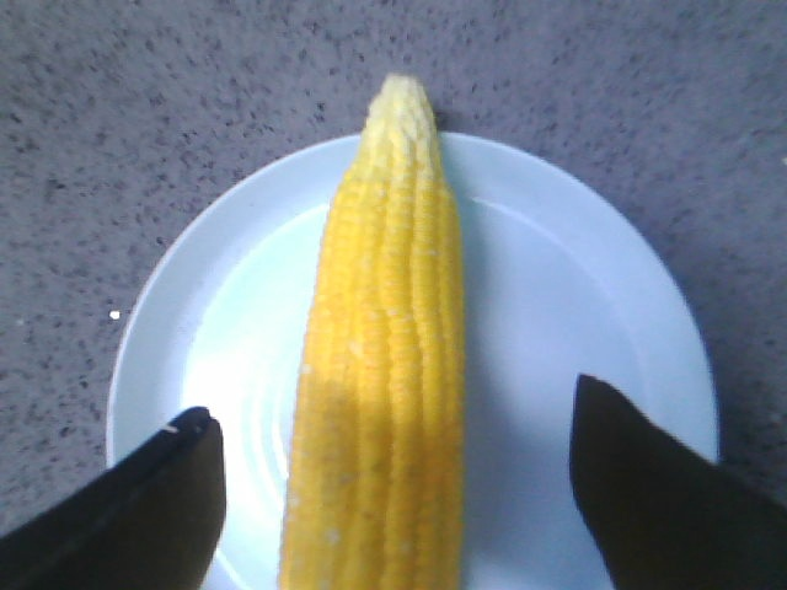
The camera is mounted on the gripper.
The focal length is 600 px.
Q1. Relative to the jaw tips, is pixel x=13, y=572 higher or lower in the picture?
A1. In the picture, pixel x=13, y=572 appears lower than the jaw tips.

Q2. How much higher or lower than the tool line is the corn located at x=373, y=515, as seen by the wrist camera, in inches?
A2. Nudge it 1.6 in down.

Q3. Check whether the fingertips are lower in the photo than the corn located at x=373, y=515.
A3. No.

